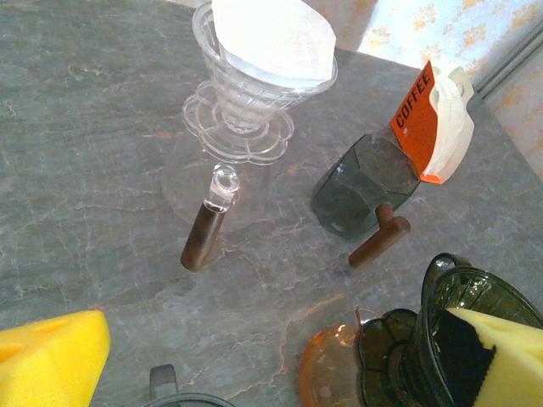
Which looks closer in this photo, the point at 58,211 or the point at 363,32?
the point at 58,211

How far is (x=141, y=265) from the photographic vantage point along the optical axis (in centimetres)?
30.4

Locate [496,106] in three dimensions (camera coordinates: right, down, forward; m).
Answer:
(0.563, -0.240, 0.811)

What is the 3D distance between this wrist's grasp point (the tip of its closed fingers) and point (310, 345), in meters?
0.239

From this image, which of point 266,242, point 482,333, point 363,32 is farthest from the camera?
point 363,32

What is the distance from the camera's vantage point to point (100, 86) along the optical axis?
1.333 ft

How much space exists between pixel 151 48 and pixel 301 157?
0.267m

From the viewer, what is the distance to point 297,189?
42.2 cm

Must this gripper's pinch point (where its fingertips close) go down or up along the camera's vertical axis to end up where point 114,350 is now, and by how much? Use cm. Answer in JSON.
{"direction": "down", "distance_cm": 8.1}

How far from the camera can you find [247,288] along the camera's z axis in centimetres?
32.7

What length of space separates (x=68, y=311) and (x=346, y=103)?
50.1cm

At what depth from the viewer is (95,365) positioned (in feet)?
0.293

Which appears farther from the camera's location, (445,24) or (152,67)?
(445,24)

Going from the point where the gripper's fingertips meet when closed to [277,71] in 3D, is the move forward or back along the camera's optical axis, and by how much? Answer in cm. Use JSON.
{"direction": "forward", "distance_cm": 10.3}

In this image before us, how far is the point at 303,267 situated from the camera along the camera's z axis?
0.362 metres

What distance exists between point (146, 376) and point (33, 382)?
0.725 feet

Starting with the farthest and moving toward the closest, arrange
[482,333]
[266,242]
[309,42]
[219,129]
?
[266,242] > [219,129] > [309,42] > [482,333]

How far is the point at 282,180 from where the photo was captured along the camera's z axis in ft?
1.387

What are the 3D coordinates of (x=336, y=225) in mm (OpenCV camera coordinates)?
(81, 25, 391)

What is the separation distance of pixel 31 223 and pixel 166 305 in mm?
140

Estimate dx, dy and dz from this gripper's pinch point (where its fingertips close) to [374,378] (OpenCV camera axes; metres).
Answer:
(0.069, 0.080, 0.124)

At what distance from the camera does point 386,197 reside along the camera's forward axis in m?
0.339

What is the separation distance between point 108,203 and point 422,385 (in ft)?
0.978

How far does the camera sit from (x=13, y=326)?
0.248 metres

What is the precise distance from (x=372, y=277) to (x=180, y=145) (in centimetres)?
27.4

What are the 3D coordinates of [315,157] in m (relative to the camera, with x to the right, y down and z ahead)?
(0.067, -0.066, 0.468)

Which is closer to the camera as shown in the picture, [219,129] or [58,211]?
[219,129]
